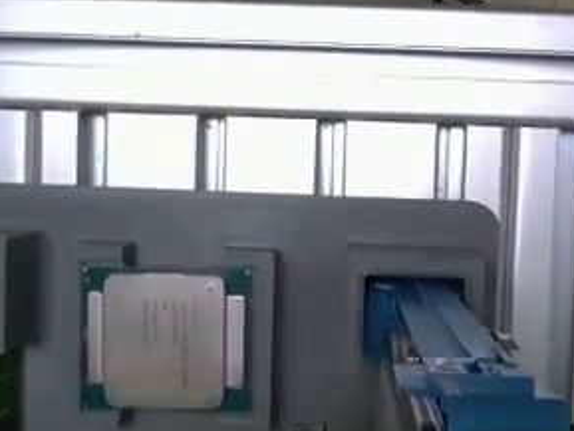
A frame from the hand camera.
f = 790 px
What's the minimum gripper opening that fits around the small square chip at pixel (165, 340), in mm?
50
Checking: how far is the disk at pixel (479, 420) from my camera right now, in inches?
4.7
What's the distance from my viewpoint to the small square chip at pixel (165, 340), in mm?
239
